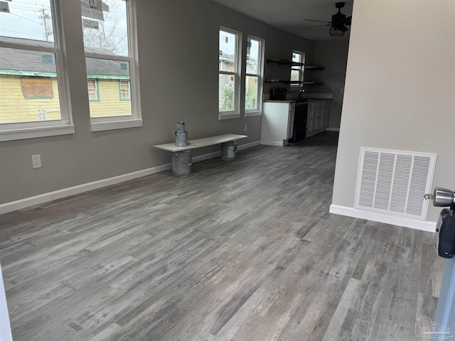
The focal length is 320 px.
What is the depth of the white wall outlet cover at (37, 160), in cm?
324.6
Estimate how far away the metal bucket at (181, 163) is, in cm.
457.0
